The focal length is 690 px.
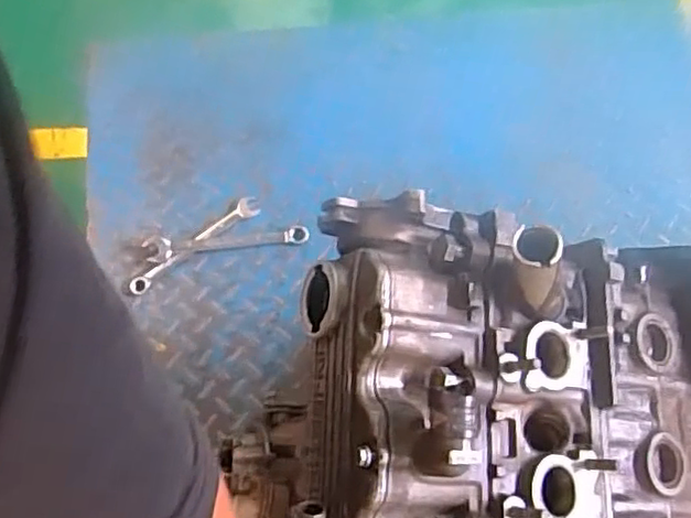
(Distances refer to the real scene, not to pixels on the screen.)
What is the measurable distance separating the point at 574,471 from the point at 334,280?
8.43 inches

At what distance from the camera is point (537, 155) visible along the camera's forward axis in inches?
35.90

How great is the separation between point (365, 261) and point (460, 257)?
7.2 centimetres

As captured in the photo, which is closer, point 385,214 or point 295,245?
point 385,214

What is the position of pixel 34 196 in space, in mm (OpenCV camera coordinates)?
(-93, -19, 209)

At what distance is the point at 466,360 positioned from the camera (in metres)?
0.473

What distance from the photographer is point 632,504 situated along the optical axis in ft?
1.654

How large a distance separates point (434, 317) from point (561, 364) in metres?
0.118

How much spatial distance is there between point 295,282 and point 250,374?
126mm

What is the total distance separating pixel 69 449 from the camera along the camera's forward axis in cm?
21.4

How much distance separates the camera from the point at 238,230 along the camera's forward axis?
889 mm

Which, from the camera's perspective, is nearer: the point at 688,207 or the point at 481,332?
the point at 481,332

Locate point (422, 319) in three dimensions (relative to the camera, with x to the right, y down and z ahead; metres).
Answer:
(0.051, 0.040, 0.458)

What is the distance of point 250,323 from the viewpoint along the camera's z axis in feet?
2.833

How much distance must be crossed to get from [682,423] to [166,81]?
718mm

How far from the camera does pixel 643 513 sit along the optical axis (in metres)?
0.507

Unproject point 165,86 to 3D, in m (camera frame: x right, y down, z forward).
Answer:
(-0.235, -0.225, 0.909)

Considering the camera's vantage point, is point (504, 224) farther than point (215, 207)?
No

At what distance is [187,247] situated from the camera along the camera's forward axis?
87.0cm

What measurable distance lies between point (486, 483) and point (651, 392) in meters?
0.177

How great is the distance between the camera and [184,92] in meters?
0.914
